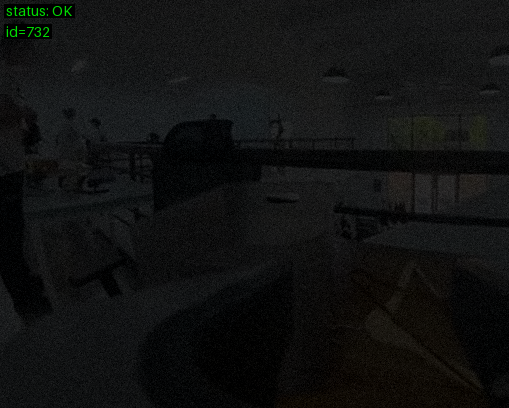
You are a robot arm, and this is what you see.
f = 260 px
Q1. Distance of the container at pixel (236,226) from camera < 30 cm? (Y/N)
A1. N

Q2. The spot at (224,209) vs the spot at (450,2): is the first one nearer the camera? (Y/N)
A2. Y

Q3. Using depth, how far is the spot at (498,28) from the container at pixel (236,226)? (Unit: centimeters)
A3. 546.9 cm

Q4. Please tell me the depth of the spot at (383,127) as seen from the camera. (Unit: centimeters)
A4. 495.9 cm

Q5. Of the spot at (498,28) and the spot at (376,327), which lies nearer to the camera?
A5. the spot at (376,327)

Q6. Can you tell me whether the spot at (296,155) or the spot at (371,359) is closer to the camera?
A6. the spot at (371,359)

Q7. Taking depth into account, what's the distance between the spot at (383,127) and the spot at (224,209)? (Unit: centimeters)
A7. 541.5 cm

